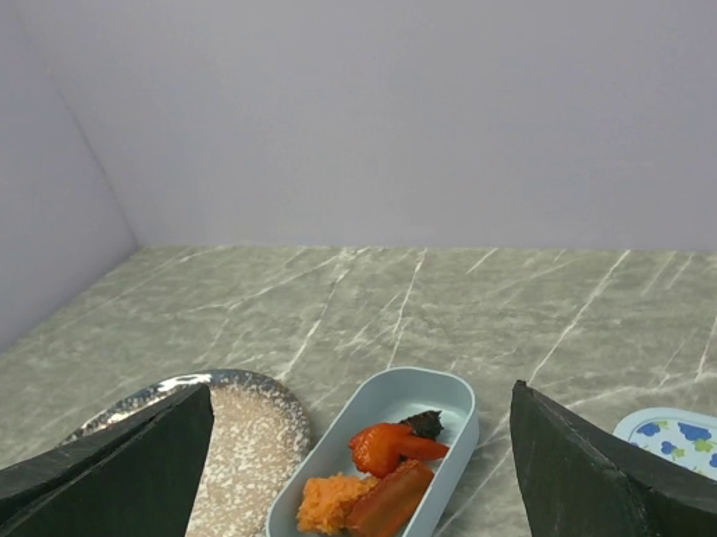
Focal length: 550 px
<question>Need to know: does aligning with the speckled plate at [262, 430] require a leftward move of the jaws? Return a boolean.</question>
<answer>true</answer>
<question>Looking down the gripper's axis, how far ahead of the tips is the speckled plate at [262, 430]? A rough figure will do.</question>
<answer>approx. 17 centimeters</answer>
